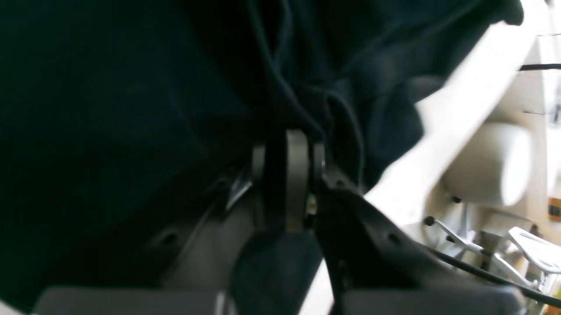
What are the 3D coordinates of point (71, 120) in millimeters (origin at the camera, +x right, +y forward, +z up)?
(-91, 100, 17)

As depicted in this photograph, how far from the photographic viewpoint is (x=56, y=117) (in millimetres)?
99

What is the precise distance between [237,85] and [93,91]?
0.061 meters

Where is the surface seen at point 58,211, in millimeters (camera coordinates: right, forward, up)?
(-99, 102, -23)

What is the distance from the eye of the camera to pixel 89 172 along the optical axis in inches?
4.08

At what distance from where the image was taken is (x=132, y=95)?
4.09 inches

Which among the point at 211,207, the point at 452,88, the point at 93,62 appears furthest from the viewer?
the point at 452,88

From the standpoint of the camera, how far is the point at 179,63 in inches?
4.28

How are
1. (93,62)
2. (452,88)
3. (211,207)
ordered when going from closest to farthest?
(211,207)
(93,62)
(452,88)

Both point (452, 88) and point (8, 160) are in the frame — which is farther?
point (452, 88)

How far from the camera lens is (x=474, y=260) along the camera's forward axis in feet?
5.279

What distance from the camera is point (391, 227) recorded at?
6.4 cm

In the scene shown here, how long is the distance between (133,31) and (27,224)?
94mm

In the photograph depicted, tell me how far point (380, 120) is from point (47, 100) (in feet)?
0.571

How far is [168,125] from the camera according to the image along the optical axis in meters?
0.112

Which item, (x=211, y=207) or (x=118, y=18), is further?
(x=118, y=18)

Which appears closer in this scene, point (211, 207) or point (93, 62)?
point (211, 207)

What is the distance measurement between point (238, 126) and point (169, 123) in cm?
3.3

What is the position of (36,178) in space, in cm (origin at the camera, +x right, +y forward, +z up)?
(-10.5, 9.9, -0.8)

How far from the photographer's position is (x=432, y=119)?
22.1 centimetres

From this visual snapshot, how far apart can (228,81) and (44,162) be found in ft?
0.283

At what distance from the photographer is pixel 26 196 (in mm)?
98

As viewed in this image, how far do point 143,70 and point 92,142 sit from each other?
38mm
